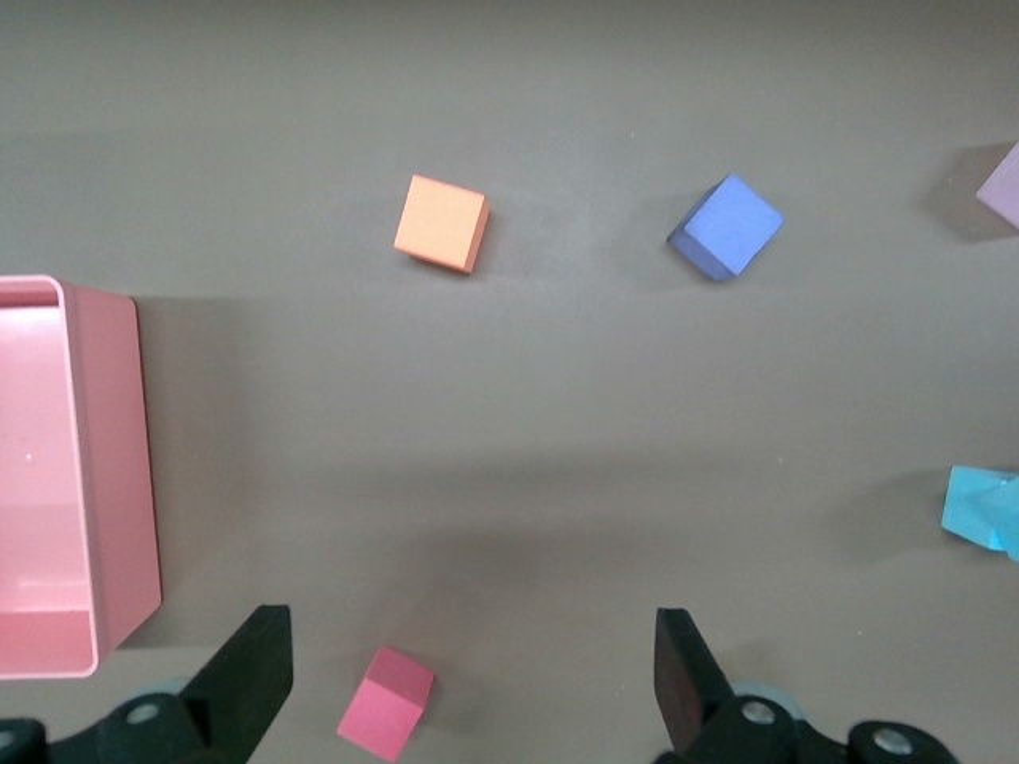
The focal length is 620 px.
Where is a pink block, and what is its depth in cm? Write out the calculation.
Pixel: (387, 707)
Edges: (359, 689), (418, 720)
Span in the image = √((418 − 359)² + (720 − 689)²) = 67 px
Actual span ≈ 5.8 cm
Distance from the camera = focal length × actual span / span in the image = 620 × 5.8 / 67 = 53.7 cm
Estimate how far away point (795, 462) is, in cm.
56.7
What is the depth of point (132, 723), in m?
0.100
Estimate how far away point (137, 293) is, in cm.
56.6
